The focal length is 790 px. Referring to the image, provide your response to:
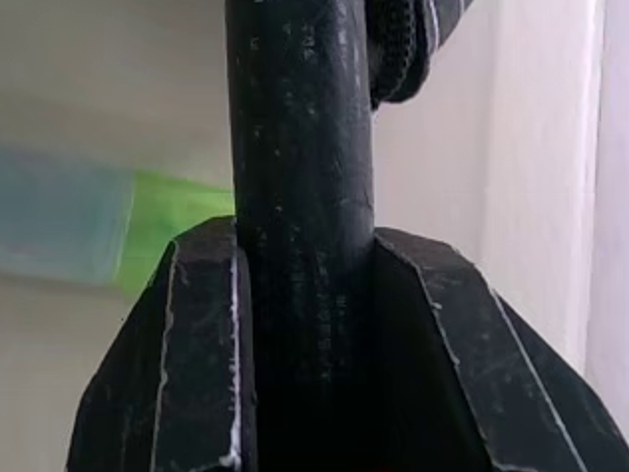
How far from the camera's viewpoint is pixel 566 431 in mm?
65

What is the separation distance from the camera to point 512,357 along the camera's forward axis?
0.227 feet

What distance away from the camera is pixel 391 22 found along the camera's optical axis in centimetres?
10.6

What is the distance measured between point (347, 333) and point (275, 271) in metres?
0.010

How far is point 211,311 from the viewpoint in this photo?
7.2 cm

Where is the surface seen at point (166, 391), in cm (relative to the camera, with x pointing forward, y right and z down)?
(6.3, -1.2, 1.2)

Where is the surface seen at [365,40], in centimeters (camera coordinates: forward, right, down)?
(9.9, 0.6, -2.5)

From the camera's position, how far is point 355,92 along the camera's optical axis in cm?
9.4

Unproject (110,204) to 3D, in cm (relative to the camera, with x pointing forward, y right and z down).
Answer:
(14.8, -3.9, -0.6)

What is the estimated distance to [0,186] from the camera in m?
0.138

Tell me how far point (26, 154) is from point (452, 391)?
101mm

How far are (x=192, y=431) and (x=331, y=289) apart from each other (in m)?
0.030

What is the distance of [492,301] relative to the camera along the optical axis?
7.6 centimetres

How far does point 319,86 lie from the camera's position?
0.092 m

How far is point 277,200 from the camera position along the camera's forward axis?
0.292ft
